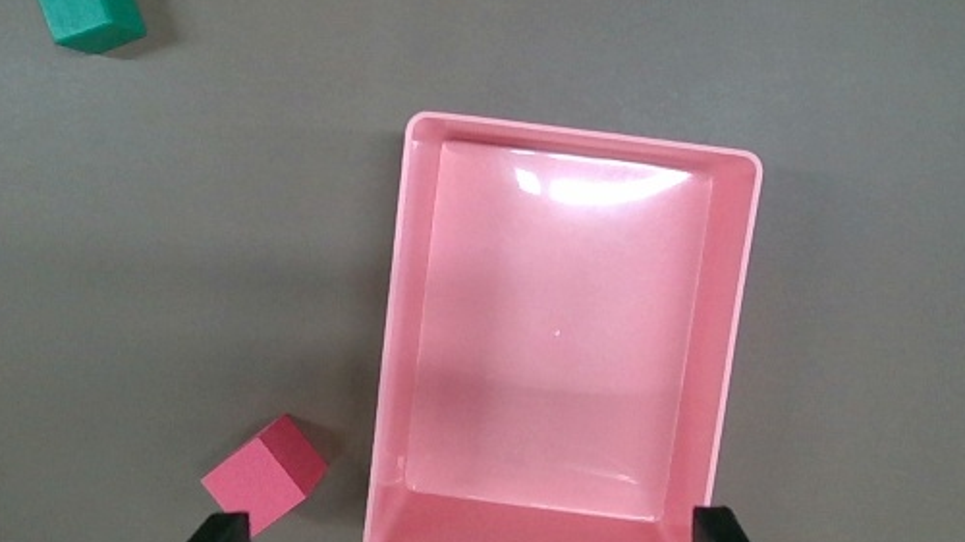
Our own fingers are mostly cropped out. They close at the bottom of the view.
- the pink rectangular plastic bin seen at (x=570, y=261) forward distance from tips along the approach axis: 44 centimetres.
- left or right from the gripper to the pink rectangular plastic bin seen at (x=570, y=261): Right.
